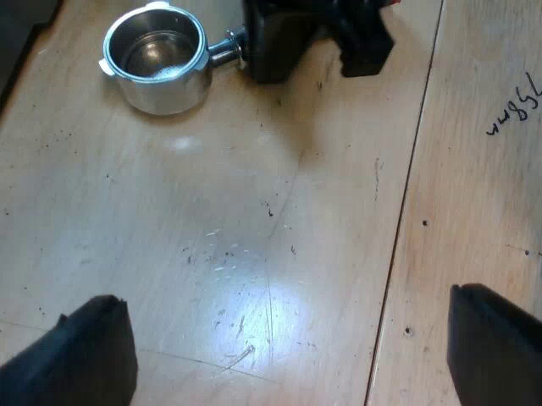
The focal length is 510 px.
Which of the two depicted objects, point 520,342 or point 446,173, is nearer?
point 520,342

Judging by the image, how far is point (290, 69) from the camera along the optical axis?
322 mm

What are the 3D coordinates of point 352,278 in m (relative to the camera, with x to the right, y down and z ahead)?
(0.045, 0.038, 0.311)

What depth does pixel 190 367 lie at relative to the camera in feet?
0.932

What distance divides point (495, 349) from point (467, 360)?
0.046 ft

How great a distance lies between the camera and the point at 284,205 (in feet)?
1.049

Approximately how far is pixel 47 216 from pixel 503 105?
30.8 centimetres

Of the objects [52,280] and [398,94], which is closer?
[52,280]

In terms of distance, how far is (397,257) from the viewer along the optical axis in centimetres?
31.9

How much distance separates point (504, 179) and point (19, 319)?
30.8 cm

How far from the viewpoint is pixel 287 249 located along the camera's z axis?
31.1 centimetres

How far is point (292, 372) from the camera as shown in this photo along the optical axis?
0.290 m

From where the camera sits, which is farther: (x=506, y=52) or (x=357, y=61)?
(x=506, y=52)

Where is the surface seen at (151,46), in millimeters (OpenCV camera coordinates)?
(-82, -110, 335)

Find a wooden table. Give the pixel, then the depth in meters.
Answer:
[212, 254], 0.305 meters

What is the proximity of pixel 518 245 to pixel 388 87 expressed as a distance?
0.135m

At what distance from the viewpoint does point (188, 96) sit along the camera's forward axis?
0.316 m

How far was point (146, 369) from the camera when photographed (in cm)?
28.1
